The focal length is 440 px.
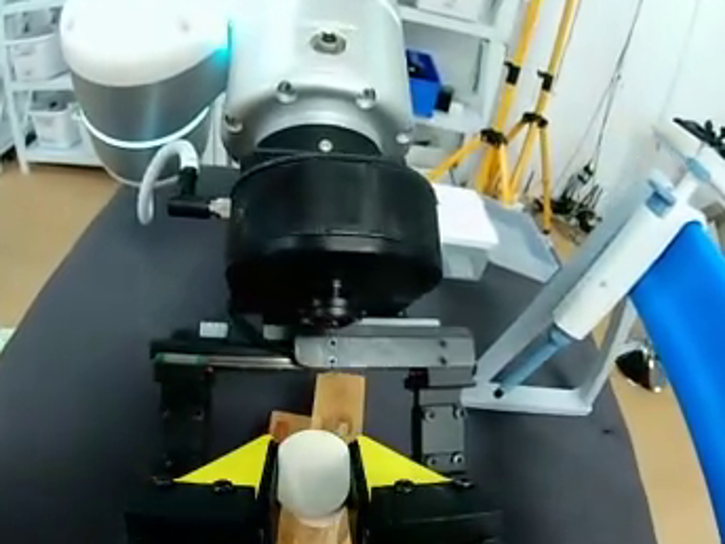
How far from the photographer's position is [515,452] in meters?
0.389

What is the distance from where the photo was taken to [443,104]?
1783 mm

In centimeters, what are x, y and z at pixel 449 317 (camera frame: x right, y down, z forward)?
(10.3, 5.3, 51.6)

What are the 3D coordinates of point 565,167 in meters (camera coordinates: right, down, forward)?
(1.221, -0.617, 2.408)

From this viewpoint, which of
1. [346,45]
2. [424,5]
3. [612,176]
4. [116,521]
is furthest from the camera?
[612,176]

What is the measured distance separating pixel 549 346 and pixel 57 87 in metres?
2.244

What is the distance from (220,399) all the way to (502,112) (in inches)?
63.18

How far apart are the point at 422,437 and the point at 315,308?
79 mm

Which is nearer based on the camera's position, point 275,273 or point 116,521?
point 275,273

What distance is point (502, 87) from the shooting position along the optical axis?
1574 millimetres

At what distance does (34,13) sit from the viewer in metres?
1.723

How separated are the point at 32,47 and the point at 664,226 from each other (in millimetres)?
2339

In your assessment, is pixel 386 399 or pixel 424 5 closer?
pixel 386 399

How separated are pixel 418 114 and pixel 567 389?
145.1 centimetres

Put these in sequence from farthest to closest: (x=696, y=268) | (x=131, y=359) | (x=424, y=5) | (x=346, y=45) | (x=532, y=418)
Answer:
(x=424, y=5)
(x=532, y=418)
(x=131, y=359)
(x=696, y=268)
(x=346, y=45)

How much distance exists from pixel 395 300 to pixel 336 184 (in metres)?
0.048

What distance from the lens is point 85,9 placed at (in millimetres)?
177

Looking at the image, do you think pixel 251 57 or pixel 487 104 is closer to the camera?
pixel 251 57

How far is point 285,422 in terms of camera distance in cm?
35.8

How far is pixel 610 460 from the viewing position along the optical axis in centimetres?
38.8

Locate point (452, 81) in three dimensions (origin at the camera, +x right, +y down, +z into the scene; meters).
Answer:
(0.482, -0.987, 2.138)

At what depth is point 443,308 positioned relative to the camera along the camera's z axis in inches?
20.71

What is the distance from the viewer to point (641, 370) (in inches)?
62.43
